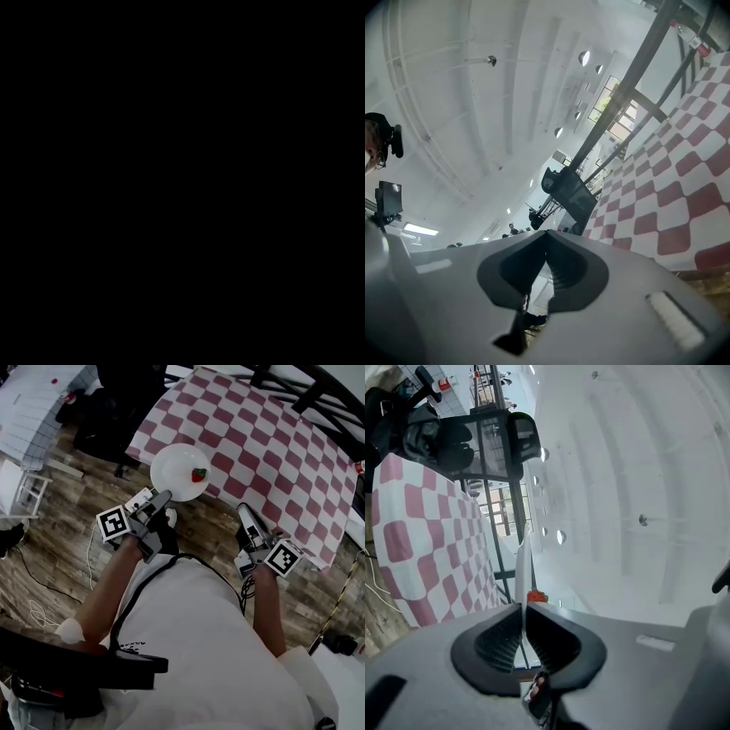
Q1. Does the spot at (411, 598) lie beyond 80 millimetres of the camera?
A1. Yes.

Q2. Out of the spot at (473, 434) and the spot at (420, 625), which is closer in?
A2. The spot at (420, 625) is closest.

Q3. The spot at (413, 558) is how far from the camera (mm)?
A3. Roughly 187 millimetres from the viewpoint.

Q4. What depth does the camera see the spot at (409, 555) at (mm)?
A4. 175 millimetres, roughly.

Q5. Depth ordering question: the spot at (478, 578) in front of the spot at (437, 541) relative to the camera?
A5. No.

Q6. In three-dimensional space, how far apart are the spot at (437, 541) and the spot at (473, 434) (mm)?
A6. The distance is about 752 millimetres.

